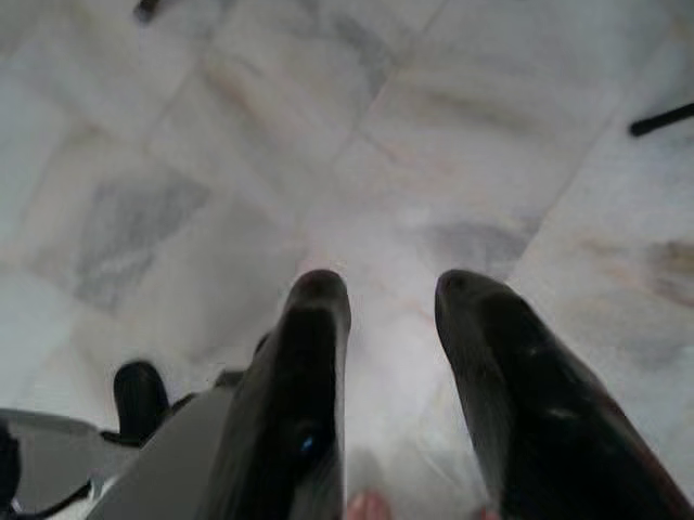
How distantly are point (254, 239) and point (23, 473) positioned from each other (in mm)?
386

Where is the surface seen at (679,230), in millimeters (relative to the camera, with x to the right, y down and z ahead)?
(500, -39, 663)

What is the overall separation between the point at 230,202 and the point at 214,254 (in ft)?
0.271

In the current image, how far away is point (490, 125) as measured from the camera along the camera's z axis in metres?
0.673

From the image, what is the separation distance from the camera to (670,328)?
0.650 metres

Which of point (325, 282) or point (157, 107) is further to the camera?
point (157, 107)

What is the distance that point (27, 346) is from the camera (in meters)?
0.648

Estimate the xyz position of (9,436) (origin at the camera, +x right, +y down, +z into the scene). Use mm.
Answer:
(-272, 144, 350)

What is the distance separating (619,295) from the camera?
0.654 metres

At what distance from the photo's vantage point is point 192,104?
2.246ft

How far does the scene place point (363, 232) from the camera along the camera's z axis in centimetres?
65.9

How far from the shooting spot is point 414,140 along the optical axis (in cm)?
67.1

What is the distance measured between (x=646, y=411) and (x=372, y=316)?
424 mm

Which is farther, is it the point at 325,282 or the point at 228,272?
the point at 228,272

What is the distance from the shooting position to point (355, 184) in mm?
666

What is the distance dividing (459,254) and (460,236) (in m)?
0.026

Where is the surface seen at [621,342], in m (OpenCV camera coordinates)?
(0.404, 0.129, 0.648)

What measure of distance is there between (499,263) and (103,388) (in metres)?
0.613

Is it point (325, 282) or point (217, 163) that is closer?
point (325, 282)

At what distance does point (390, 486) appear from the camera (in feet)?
2.062

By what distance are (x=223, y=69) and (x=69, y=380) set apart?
52.6 cm
